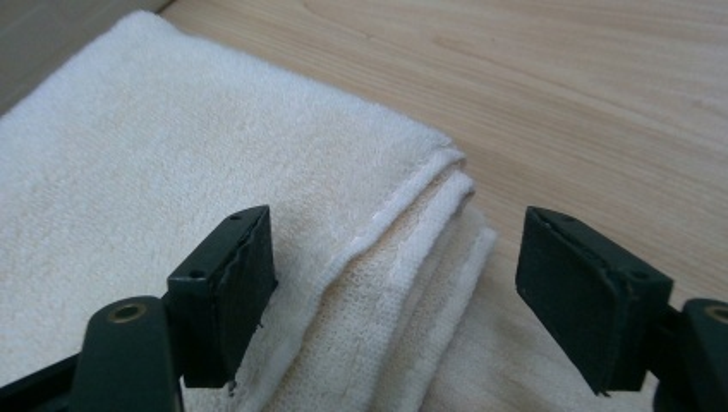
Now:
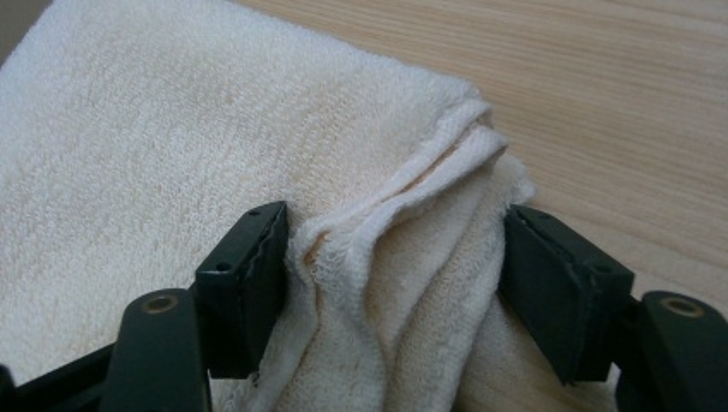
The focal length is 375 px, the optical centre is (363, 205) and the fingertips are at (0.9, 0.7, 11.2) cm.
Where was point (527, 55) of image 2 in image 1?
[492, 123]
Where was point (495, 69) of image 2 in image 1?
[464, 131]
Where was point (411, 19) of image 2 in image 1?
[397, 80]
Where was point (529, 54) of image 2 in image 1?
[493, 121]
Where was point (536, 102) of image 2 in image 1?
[497, 163]
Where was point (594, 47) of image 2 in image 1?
[546, 122]
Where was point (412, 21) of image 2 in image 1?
[398, 81]
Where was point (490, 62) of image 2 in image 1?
[460, 125]
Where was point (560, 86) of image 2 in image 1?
[517, 152]
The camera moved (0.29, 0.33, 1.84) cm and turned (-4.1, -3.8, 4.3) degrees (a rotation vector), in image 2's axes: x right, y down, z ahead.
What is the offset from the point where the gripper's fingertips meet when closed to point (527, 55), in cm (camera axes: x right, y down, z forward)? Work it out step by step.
Match in image 1: (492, 123)
Lens distortion: small
Without the rotation = (492, 123) rotated by (4.1, 3.8, -4.3) degrees = (515, 81)
Disparity in y = 81 - 55 = 26 px
Pixels from centre = 81 - 205 = -124 px
Depth = (focal length * move down - pixels from centre * move ahead) / disparity = (375 * 0.33 - (-124) * 1.84) / 26 = (123.75 - (-228.16)) / 26 = 351.91 / 26 = 13.5 cm
Right of the camera = (x - centre x) * depth / focal length = (527 - 363) * 13.5 / 375 = 5.9 cm
Down from the camera = (y - centre y) * depth / focal length = (55 - 205) * 13.5 / 375 = -5.4 cm
Offset = (right, down, depth) - fingertips = (5.9, -5.4, 13.5) - (0.9, 0.7, 11.2) = (5.0, -6.1, 2.3) cm
Would closing now pinch that exact spot? no
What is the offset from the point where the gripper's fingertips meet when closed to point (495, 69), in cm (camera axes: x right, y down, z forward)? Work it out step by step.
Match in image 1: (464, 131)
Lens distortion: small
Without the rotation = (464, 131) rotated by (4.1, 3.8, -4.3) degrees = (486, 92)
Disparity in y = 92 - 69 = 23 px
Pixels from centre = 92 - 205 = -113 px
Depth = (focal length * move down - pixels from centre * move ahead) / disparity = (375 * 0.33 - (-113) * 1.84) / 23 = (123.75 - (-207.92)) / 23 = 331.67 / 23 = 14.4 cm
Right of the camera = (x - centre x) * depth / focal length = (495 - 363) * 14.4 / 375 = 5.1 cm
Down from the camera = (y - centre y) * depth / focal length = (69 - 205) * 14.4 / 375 = -5.2 cm
Offset = (right, down, depth) - fingertips = (5.1, -5.2, 14.4) - (0.9, 0.7, 11.2) = (4.2, -5.9, 3.2) cm
Would closing now pinch that exact spot? no
